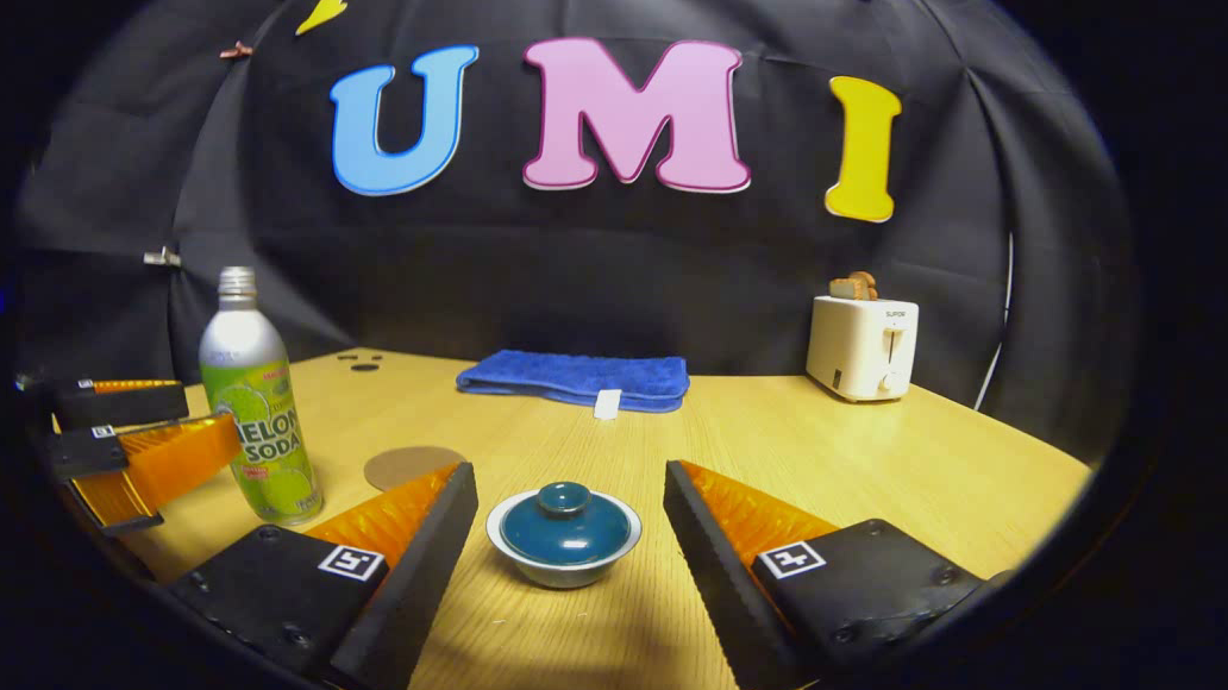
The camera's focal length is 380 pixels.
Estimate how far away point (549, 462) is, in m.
0.361
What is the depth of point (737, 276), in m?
0.640
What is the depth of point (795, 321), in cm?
64.7
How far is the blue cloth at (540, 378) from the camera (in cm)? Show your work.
True size ≈ 37.6 cm
Opposite edges: (458, 375), (688, 385)
Apparent size = sqrt((688 - 458)^2 + (385 - 375)^2) = 230 px
Distance = focal length * true size / apparent size = 380 * 37.6 / 230 = 62.1 cm
